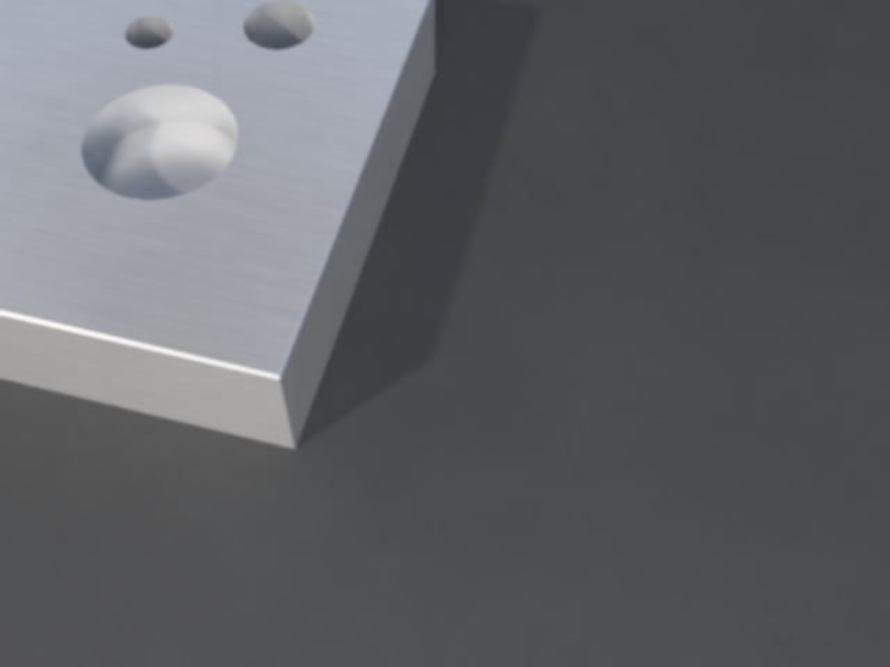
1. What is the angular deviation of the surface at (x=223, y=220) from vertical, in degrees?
90 degrees.
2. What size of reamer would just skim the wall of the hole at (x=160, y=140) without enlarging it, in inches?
1.5 inches.
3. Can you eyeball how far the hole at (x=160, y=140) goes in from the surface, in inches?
0.5 inches.
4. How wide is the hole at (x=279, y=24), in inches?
0.8 inches.
